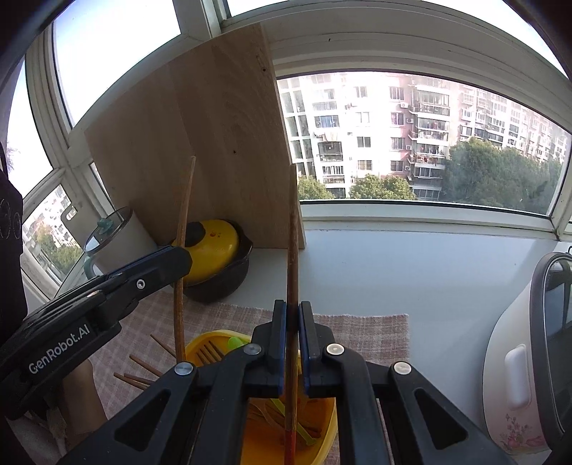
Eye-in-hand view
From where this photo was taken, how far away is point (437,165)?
0.357 meters.
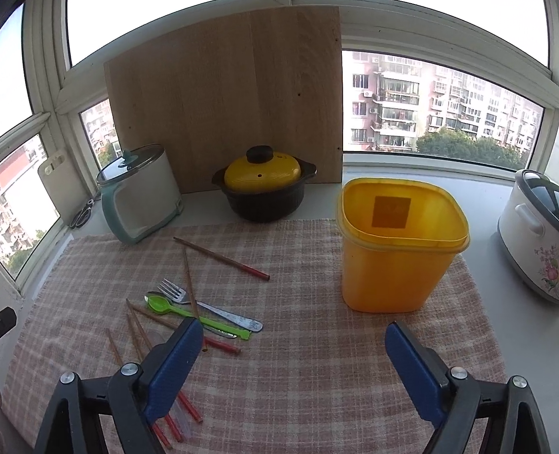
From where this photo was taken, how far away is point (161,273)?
0.395 meters.
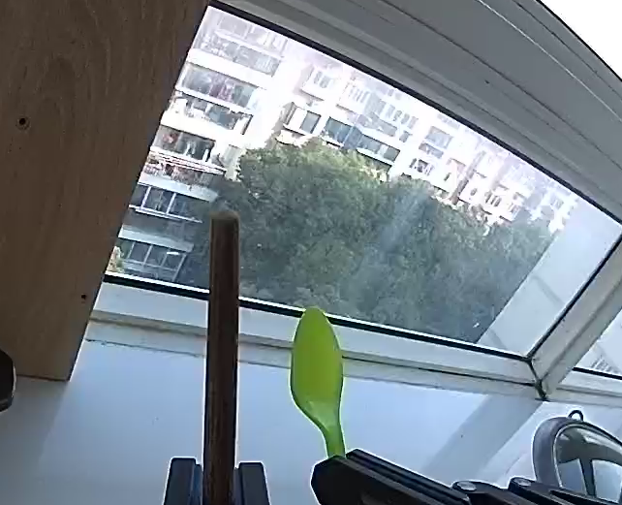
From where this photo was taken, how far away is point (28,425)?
0.403 meters.
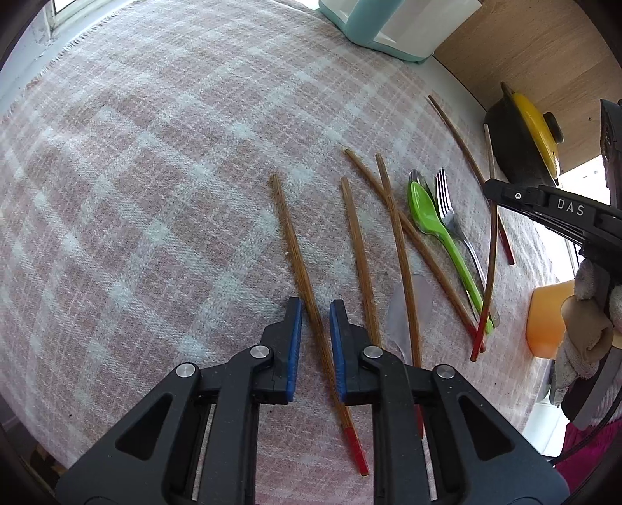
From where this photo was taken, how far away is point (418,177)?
0.161 meters.
